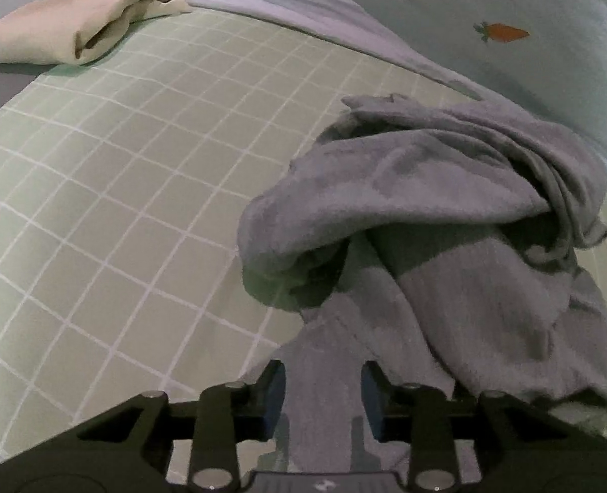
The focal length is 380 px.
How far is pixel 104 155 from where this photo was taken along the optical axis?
10.84 inches

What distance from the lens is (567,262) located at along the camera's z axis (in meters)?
0.247

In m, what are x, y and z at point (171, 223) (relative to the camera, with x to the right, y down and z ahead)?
(-0.093, -0.018, 0.254)

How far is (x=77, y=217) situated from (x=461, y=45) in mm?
511

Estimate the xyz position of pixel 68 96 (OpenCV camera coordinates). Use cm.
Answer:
(-24.2, -15.9, 30.8)

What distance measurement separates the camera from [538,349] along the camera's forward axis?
0.651ft

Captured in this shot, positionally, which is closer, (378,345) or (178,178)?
(378,345)

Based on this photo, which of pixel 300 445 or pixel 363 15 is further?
pixel 363 15

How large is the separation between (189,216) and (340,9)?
0.417m

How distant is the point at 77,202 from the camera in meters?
0.246

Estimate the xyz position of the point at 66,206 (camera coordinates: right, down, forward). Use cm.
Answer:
(-17.9, -3.4, 24.2)

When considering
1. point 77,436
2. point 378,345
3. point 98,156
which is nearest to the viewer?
point 77,436

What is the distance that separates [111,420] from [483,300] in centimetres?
20.4

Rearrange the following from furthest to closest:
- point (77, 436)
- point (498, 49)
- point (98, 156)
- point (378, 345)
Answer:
point (498, 49)
point (98, 156)
point (378, 345)
point (77, 436)

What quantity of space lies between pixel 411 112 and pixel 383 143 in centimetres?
3.9

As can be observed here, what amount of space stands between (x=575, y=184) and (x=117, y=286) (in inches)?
12.59

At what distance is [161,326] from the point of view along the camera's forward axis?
0.695 feet

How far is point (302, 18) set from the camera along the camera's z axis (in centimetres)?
46.9

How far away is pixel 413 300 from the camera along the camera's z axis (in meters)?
0.222

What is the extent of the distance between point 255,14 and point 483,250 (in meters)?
0.456

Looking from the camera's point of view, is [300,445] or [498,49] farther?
[498,49]

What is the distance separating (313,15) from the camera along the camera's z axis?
1.575ft

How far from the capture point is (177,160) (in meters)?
0.287
